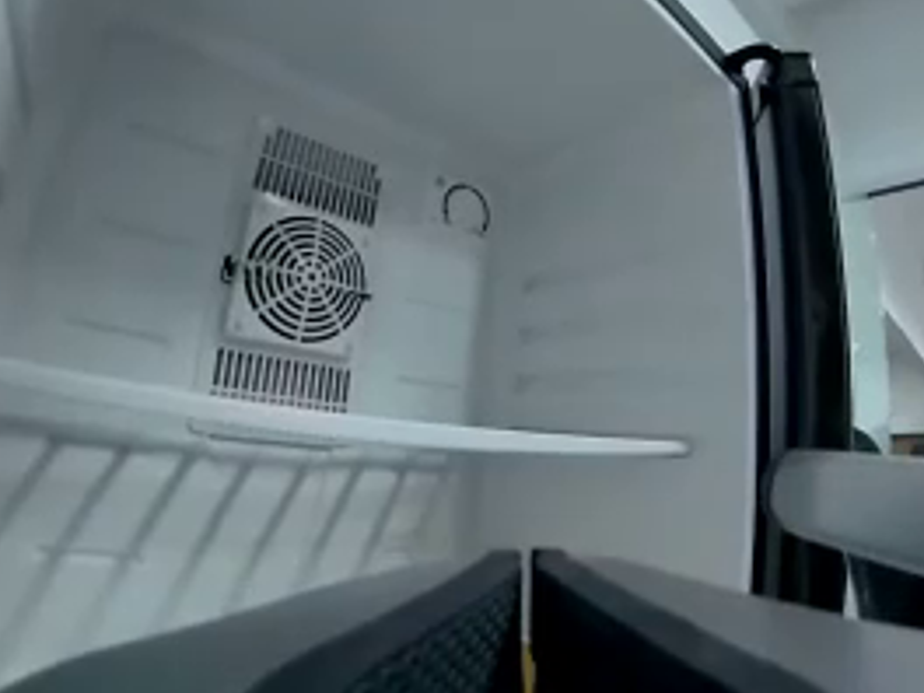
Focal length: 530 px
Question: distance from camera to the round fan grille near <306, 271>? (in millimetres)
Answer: Estimated at 326mm.

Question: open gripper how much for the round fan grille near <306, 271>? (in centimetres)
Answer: 8.4cm or so.

